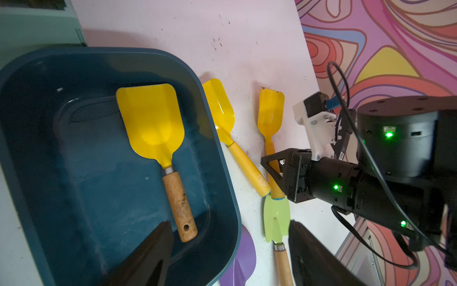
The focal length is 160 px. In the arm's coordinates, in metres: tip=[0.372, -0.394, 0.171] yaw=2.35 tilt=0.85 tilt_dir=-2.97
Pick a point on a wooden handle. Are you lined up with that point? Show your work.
Wooden handle: at (179, 204)
Where the gripper would land if it went straight down: (175, 202)
Gap right in the picture ≈ 0.004 m
Gap up in the picture ≈ -0.003 m
Picture right, in the arm's axes = (cos(yaw), sin(yaw)) = (cos(2.35), sin(2.35)) = (-0.703, 0.711)
Picture up, in the arm's axes = (-sin(yaw), cos(yaw)) = (-0.711, -0.703)
Move = gap right · picture right + gap up · picture up = 0.004 · (-0.703, 0.711) + (-0.003) · (-0.711, -0.703) = (-0.001, 0.005) m
Target = tip + move = (0.372, -0.394) + (-0.001, 0.005) = (0.371, -0.389) m
Distance to move = √((-0.001)² + 0.005²) = 0.005 m
Lined up (within 0.02 m)? 0.005 < 0.02, so yes
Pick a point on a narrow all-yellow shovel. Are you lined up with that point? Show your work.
Narrow all-yellow shovel: at (270, 111)
Where the gripper would land if it went straight down: (175, 202)
Gap right in the picture ≈ 0.177 m
Gap up in the picture ≈ 0.145 m
Picture right, in the arm's axes = (cos(yaw), sin(yaw)) = (cos(2.35), sin(2.35)) = (-0.703, 0.711)
Picture up, in the arm's axes = (-sin(yaw), cos(yaw)) = (-0.711, -0.703)
Move = gap right · picture right + gap up · picture up = 0.177 · (-0.703, 0.711) + 0.145 · (-0.711, -0.703) = (-0.228, 0.024) m
Target = tip + move = (0.372, -0.394) + (-0.228, 0.024) = (0.144, -0.370) m
Distance to move = √((-0.228)² + 0.024²) = 0.229 m
Lined up (within 0.02 m)? 0.229 ≥ 0.02, so no
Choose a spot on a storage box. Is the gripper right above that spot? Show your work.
Storage box: at (74, 173)
Where the gripper would land if it went straight down: (175, 202)
Gap right in the picture ≈ -0.102 m
Gap up in the picture ≈ 0.032 m
Picture right, in the arm's axes = (cos(yaw), sin(yaw)) = (cos(2.35), sin(2.35)) = (-0.703, 0.711)
Picture up, in the arm's axes = (-sin(yaw), cos(yaw)) = (-0.711, -0.703)
Move = gap right · picture right + gap up · picture up = -0.102 · (-0.703, 0.711) + 0.032 · (-0.711, -0.703) = (0.049, -0.095) m
Target = tip + move = (0.372, -0.394) + (0.049, -0.095) = (0.421, -0.489) m
Distance to move = √(0.049² + (-0.095)²) = 0.107 m
Lined up (within 0.02 m)? 0.107 ≥ 0.02, so no
